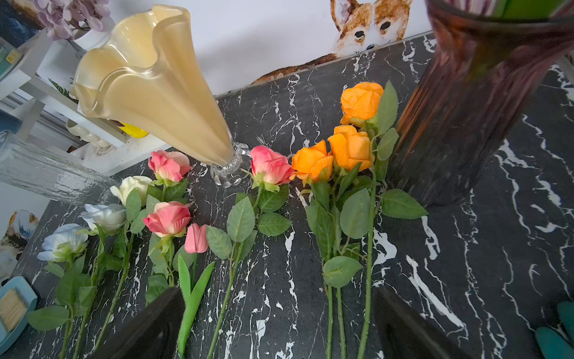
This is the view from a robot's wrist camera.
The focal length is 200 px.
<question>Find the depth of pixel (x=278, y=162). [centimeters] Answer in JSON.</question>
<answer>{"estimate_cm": 31.7}</answer>
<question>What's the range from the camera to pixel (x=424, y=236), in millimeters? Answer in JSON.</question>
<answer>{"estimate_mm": 248}</answer>
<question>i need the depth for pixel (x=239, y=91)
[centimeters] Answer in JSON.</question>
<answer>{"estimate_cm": 49.6}</answer>
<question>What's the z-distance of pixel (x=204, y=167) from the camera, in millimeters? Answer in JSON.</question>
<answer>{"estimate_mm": 431}</answer>
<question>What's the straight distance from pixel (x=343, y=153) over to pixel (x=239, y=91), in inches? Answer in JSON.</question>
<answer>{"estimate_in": 13.1}</answer>
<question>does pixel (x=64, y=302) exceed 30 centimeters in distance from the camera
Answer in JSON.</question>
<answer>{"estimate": true}</answer>
